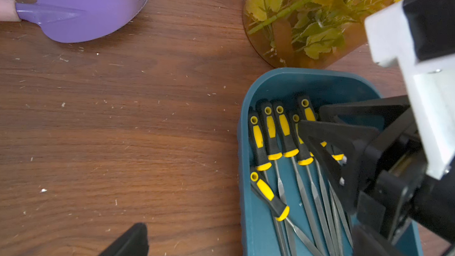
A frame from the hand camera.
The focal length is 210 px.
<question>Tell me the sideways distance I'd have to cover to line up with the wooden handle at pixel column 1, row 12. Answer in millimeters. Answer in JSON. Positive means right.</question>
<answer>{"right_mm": -222}</answer>
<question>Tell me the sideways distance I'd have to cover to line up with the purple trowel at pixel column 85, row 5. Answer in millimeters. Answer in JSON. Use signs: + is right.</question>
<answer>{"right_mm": -170}</answer>
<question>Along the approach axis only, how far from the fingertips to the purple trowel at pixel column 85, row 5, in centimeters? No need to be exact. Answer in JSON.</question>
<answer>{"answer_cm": 18}</answer>
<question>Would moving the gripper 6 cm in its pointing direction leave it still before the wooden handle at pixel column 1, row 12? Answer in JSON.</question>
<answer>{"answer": true}</answer>
